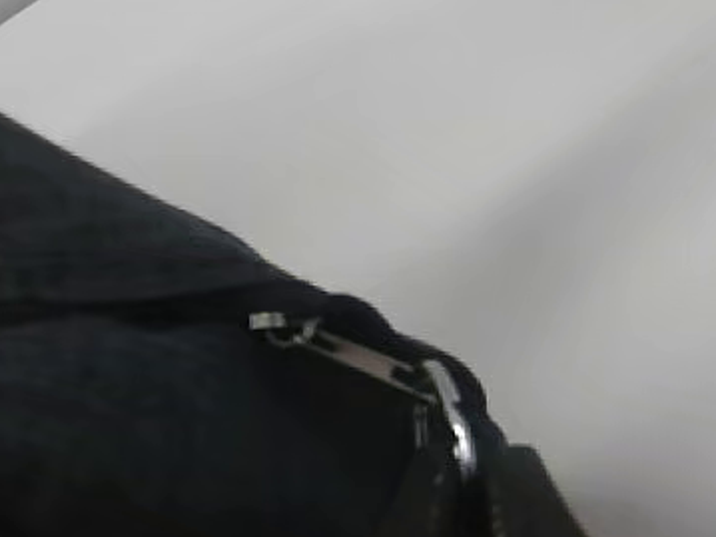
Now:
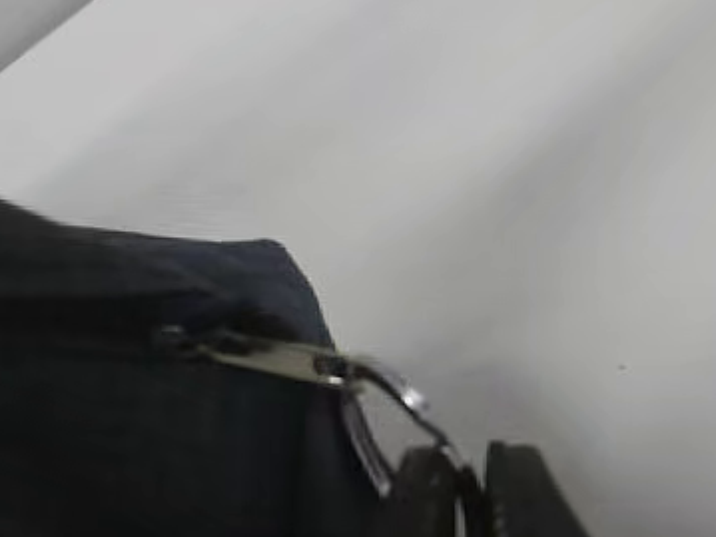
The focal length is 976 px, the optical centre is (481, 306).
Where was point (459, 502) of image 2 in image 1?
on the gripper
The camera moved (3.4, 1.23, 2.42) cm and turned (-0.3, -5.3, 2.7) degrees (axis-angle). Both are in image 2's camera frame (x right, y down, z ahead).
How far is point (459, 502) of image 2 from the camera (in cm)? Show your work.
In image 1: it moves with the camera, so can't triangulate
Depth ≈ 10.3 cm
